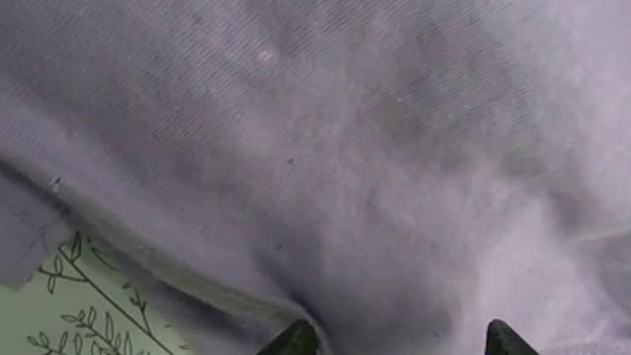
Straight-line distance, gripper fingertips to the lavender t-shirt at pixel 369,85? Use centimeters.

It measures 5.7 centimeters.

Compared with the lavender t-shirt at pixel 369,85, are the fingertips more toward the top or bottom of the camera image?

The fingertips are nearer the bottom of the camera image than the lavender t-shirt at pixel 369,85.

